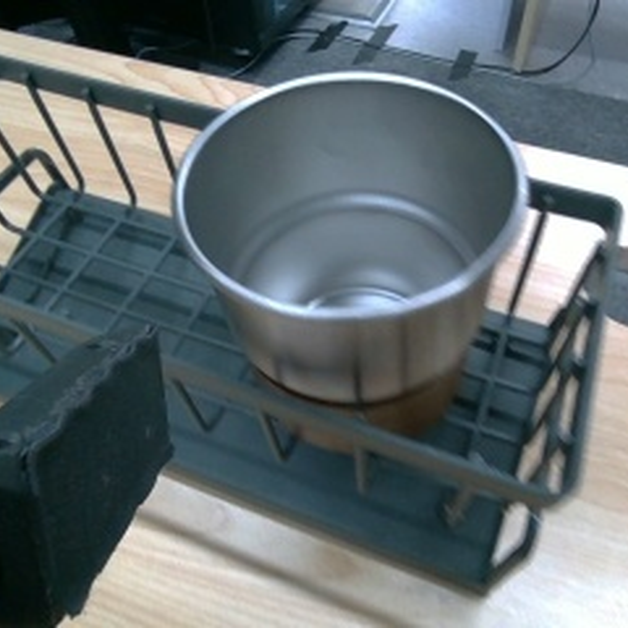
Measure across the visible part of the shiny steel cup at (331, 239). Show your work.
True size ≈ 8.4 cm
Edge pixels: (275, 377), (398, 80)
Size in the image = √((398 − 275)² + (377 − 80)²) = 321 px
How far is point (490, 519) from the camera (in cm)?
19.1
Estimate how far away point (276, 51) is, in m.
1.551
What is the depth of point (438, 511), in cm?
19.5
